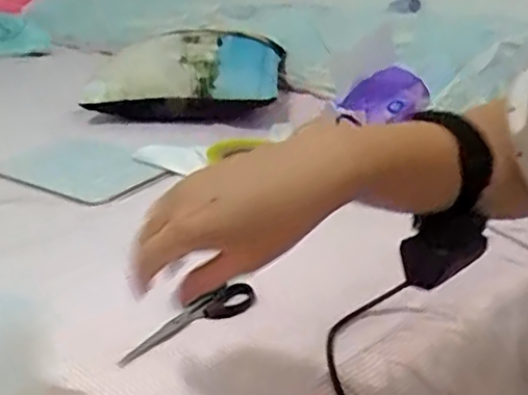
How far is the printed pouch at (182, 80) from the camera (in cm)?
102.2
